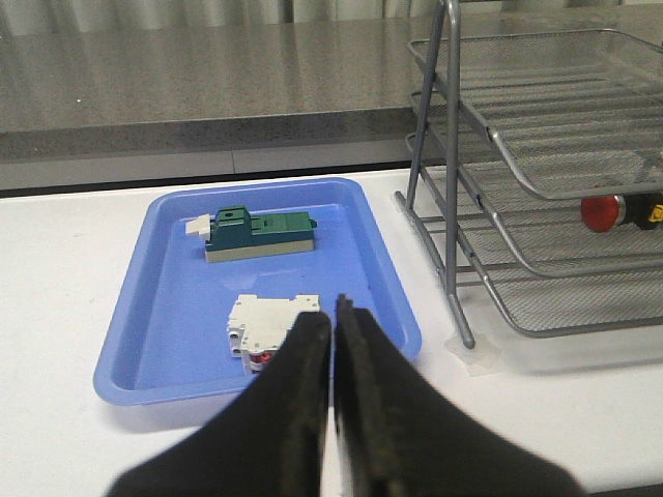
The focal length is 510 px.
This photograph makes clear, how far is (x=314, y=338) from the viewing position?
96 mm

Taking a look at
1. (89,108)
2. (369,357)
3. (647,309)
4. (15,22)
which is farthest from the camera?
(15,22)

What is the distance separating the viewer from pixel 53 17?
1.04 meters

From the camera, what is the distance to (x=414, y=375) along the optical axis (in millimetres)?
82

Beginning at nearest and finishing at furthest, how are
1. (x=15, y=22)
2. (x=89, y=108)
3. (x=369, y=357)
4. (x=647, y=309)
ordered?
(x=369, y=357), (x=647, y=309), (x=89, y=108), (x=15, y=22)

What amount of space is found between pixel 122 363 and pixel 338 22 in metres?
0.88

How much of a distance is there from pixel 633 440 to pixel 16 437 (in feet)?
1.49

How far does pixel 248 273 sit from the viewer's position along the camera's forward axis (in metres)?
0.54

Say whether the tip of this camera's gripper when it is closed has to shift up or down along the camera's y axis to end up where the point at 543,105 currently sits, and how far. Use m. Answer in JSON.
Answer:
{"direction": "up", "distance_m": 0.153}

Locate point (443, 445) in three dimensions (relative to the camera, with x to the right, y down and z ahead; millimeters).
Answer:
(13, 26, 61)

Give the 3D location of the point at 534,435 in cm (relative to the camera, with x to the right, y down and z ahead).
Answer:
(14.7, 15.2, 37.7)

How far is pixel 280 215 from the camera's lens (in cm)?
57.5

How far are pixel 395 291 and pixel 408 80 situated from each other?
0.42 m

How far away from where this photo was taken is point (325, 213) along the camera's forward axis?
2.078 ft

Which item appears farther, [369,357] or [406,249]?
[406,249]

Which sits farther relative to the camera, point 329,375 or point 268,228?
point 268,228

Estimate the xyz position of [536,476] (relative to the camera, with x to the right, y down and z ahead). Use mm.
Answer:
(21, 25, 52)

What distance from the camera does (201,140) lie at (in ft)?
2.24

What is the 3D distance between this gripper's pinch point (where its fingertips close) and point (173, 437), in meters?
0.32

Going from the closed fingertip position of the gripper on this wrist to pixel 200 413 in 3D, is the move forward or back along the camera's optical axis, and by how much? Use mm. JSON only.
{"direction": "forward", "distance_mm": 280}

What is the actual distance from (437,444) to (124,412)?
401 millimetres

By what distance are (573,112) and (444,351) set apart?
258mm

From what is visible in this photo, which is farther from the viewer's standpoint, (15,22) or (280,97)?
(15,22)

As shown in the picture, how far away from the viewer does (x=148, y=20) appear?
103.5cm

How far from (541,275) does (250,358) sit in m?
0.23

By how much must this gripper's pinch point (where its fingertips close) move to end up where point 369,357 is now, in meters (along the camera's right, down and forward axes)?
(0.007, -0.011, -0.029)

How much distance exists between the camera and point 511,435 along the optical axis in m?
0.38
